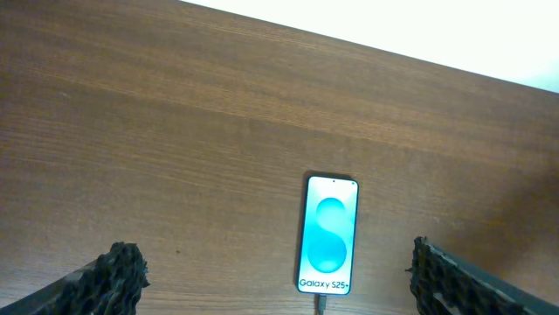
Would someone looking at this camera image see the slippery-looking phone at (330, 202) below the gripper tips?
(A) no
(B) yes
A
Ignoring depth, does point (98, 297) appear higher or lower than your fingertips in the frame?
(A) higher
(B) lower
B
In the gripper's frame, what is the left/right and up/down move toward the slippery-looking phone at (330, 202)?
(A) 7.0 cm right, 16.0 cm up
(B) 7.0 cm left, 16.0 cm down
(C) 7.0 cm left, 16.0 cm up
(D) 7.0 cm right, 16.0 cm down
D
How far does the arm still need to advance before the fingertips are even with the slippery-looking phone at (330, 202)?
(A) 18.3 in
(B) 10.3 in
B
